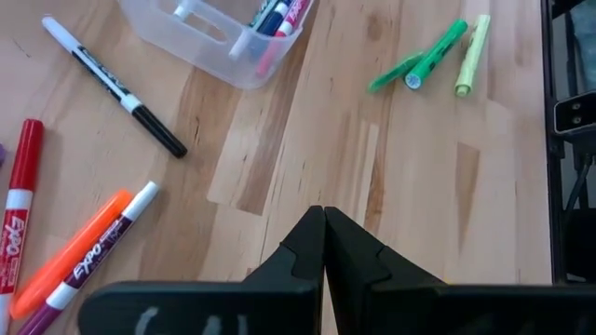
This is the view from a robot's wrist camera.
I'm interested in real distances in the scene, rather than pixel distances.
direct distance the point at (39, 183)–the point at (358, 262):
8.7 inches
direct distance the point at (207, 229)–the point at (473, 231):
9.9 inches
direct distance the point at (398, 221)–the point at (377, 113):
4.2 inches
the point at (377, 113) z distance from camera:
11.6 inches
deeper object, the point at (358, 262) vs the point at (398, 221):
the point at (398, 221)
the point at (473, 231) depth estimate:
11.7 inches
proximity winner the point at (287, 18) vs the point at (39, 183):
the point at (39, 183)
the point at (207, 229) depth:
8.6 inches
